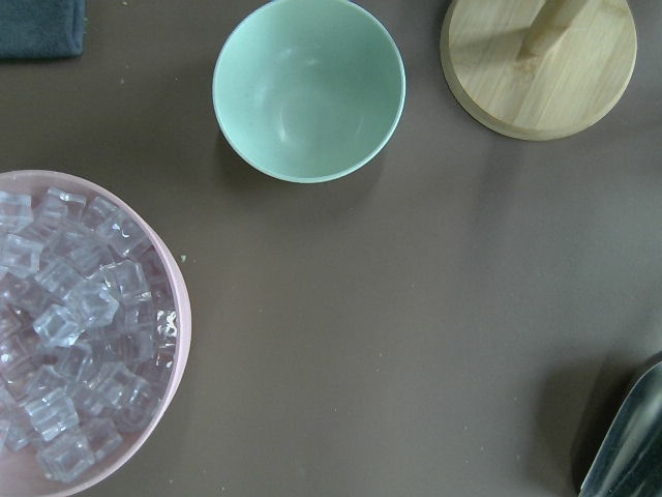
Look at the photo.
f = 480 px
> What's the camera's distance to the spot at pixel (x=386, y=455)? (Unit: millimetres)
The depth is 364 millimetres.
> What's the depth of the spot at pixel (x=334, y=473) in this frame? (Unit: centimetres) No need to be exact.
Maybe 37 centimetres.
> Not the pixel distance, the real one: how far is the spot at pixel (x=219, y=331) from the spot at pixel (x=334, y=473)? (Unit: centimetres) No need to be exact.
I'd say 14 centimetres.
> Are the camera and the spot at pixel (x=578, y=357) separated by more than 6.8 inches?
Yes.
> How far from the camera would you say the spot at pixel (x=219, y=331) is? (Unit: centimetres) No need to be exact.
That's 38 centimetres.
